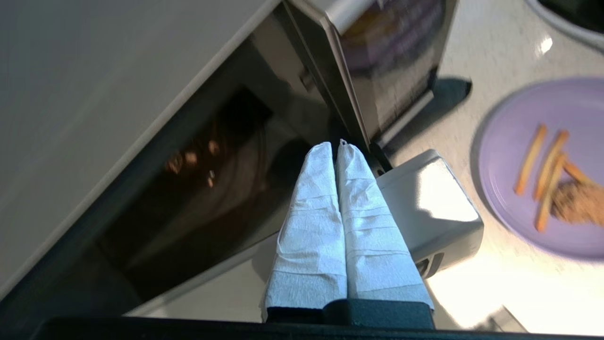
what is distance of the door at x=391, y=62 to the camera
(in cm)
Answer: 21.9 centimeters
depth from camera for pixel x=579, y=112
(in cm)
Answer: 34.0 centimeters
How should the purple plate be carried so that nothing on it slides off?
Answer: Keep it level
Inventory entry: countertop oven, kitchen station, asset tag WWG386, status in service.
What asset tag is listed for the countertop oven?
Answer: WWG386
Estimate how far the door at x=391, y=62 lies from pixel x=403, y=15 in the physical scene. (in cm)
Answer: 4.3 centimeters
How much distance separates the camera from pixel x=524, y=184 (cm)?
Answer: 34.5 centimeters
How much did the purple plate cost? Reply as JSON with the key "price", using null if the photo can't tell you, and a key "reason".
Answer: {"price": null, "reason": "The photo does not show what the plate cost."}
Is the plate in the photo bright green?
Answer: No, it's purple
